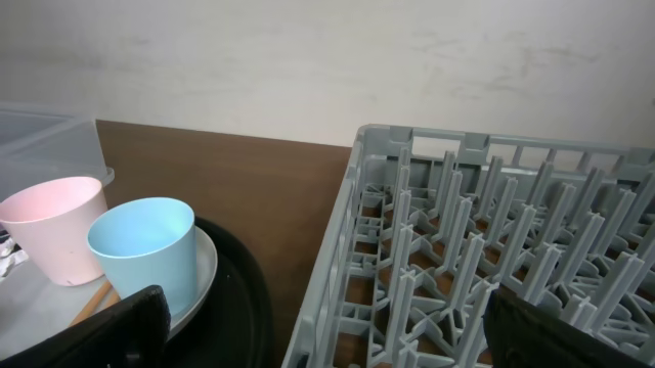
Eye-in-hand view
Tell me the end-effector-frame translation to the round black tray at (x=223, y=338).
Left: 8.3 cm, down: 15.6 cm, forward: 12.0 cm.
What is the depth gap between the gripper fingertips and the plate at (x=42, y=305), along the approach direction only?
14.8 cm.
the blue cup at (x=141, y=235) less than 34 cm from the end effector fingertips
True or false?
True.
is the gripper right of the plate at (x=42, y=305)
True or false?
True.
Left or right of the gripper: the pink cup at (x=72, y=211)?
Left.
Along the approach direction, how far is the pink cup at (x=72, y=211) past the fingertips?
16.3 cm.
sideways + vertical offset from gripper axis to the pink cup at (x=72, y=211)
Left: 20.8 cm, down: 6.2 cm.
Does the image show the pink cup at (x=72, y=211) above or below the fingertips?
Above.
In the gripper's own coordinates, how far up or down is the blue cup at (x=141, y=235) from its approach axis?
Down: 9.0 cm.
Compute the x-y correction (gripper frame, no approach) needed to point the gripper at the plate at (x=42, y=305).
Left: 25.3 cm, down: 15.0 cm.
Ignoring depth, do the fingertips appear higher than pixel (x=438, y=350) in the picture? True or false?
True.
